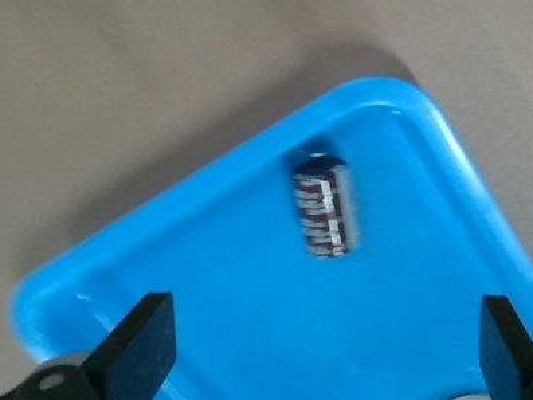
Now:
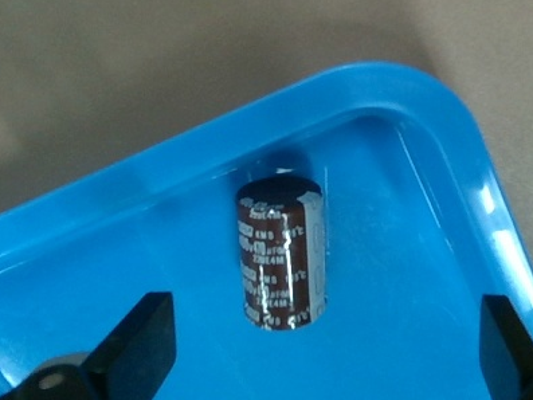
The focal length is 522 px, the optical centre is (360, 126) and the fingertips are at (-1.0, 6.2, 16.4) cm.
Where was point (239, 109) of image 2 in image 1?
[287, 118]
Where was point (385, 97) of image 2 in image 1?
[379, 98]
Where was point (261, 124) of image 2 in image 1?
[302, 126]
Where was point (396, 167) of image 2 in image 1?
[395, 141]
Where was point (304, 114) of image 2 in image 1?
[327, 116]
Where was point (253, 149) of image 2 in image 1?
[296, 143]
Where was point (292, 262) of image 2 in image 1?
[332, 212]
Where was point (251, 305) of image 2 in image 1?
[309, 243]
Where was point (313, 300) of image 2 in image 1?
[349, 236]
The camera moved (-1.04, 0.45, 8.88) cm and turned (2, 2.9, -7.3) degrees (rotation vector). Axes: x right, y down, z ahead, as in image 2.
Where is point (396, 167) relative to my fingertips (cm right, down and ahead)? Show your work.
Match in image 1: (395, 141)
Lens distortion: small
With the camera's turn undone = (395, 141) rotated by (-2, -2.9, 7.3) degrees = (365, 162)
Shift in x = 365 − 396 = -31 px
Pixels from centre = 365 − 360 = 5 px
Depth = (focal length × move right − pixels from centre × move ahead) / shift = (522 × (-1.04) − 5 × 8.88) / (-31) = (-542.88 − 44.4) / (-31) = -587.28 / (-31) = 18.9 cm
Right of the camera = (x − centre x) × depth / focal length = (396 − 360) × 18.9 / 522 = 1.3 cm
Down from the camera = (y − centre y) × depth / focal length = (167 − 126) × 18.9 / 522 = 1.5 cm
From the fingertips = (right, down, depth) − fingertips = (1.3, 1.5, 18.9) − (-1.0, 6.2, 16.4) = (2.3, -4.7, 2.5) cm
Would closing now pinch that exact spot? no
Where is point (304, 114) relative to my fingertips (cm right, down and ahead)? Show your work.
Match in image 1: (327, 116)
Lens distortion: small
With the camera's turn undone = (327, 116) rotated by (-2, -2.9, 7.3) degrees = (301, 128)
Shift in y = 128 − 114 = 14 px
Pixels from centre = 128 − 126 = 2 px
Depth = (focal length × move down − pixels from centre × move ahead) / shift = (522 × 0.45 − 2 × 8.88) / 14 = (234.9 − 17.76) / 14 = 217.14 / 14 = 15.5 cm
Right of the camera = (x − centre x) × depth / focal length = (304 − 360) × 15.5 / 522 = -1.7 cm
Down from the camera = (y − centre y) × depth / focal length = (114 − 126) × 15.5 / 522 = -0.4 cm
From the fingertips = (right, down, depth) − fingertips = (-1.7, -0.4, 15.5) − (-1.0, 6.2, 16.4) = (-0.7, -6.6, -0.9) cm
Would closing now pinch that exact spot? no
